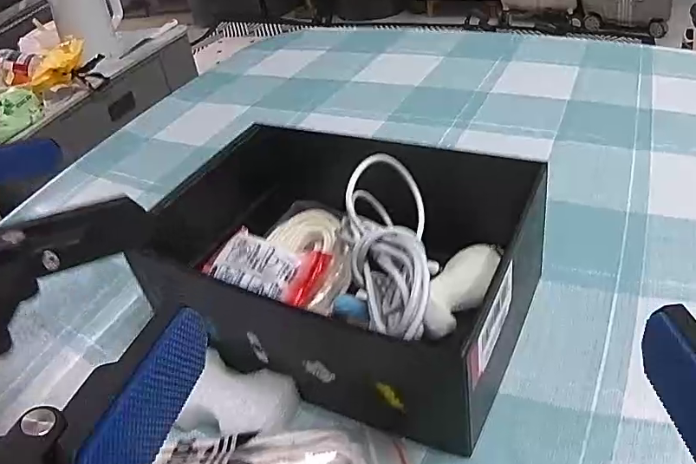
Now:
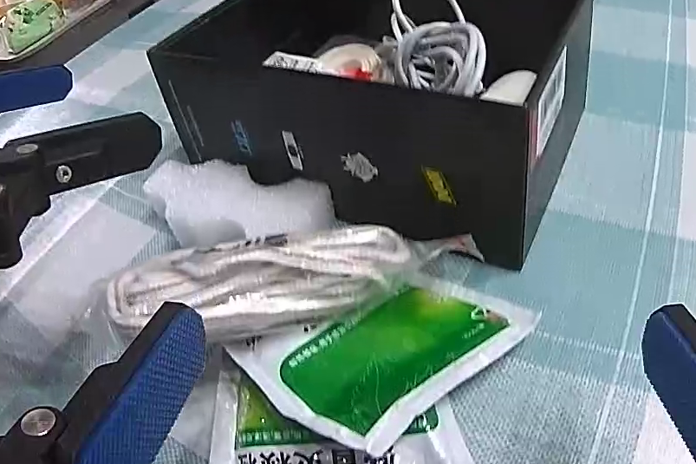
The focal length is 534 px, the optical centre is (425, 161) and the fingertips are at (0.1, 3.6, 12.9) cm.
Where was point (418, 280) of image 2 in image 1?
out of view
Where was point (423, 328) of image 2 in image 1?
out of view
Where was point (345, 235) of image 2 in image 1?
[304, 458]
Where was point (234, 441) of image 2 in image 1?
out of view
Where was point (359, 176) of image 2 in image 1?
[319, 377]
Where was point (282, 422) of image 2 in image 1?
out of view
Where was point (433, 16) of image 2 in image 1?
[390, 206]
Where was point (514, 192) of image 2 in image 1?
[458, 408]
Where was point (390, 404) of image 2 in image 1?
out of view
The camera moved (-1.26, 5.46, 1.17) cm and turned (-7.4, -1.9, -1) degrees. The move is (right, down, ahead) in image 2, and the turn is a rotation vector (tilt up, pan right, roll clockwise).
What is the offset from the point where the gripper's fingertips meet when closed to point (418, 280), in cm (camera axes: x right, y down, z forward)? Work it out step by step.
In image 1: out of view, so can't triangulate
Depth by eye: about 19.2 cm
Right of the camera = (x - centre x) * depth / focal length = (418 - 425) * 19.2 / 534 = -0.3 cm
Down from the camera = (y - centre y) * depth / focal length = (280 - 161) * 19.2 / 534 = 4.3 cm
From the fingertips = (right, down, depth) - fingertips = (-0.3, 4.3, 19.2) - (0.1, 3.6, 12.9) = (-0.4, 0.7, 6.3) cm
Between the fingers? no
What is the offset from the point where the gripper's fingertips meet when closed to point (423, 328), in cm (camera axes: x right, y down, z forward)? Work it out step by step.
In image 1: out of view, so can't triangulate
Depth by eye: about 15.7 cm
Right of the camera: about -0.1 cm
Down from the camera: about 5.1 cm
From the fingertips = (right, down, depth) - fingertips = (-0.1, 5.1, 15.7) - (0.1, 3.6, 12.9) = (-0.2, 1.5, 2.8) cm
Between the fingers? no
